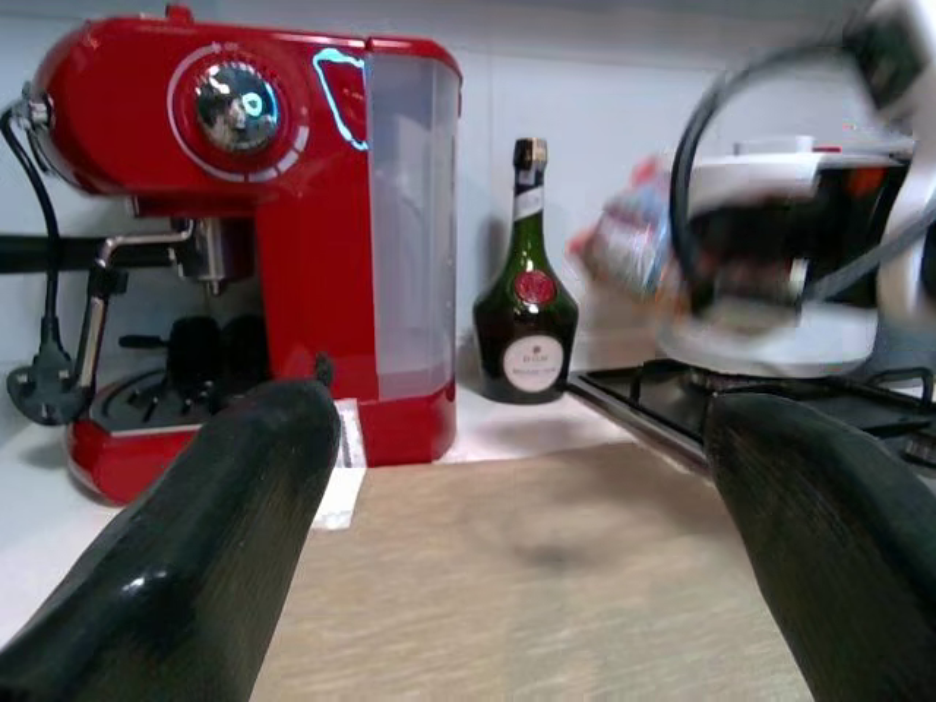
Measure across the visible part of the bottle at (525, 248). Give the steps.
Physical size ≈ 23.8 cm
Opposite edges: (525, 139), (525, 402)
Size in the image = 402 - 139 = 263 px
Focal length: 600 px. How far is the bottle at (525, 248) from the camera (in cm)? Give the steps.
Depth = focal length * physical size / size in the image = 600 * 23.8 / 263 = 54.3 cm
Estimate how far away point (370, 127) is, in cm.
36.1
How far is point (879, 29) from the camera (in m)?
0.21
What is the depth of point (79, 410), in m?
0.38
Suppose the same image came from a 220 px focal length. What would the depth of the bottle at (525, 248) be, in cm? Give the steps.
Depth = focal length * physical size / size in the image = 220 * 23.8 / 263 = 19.9 cm
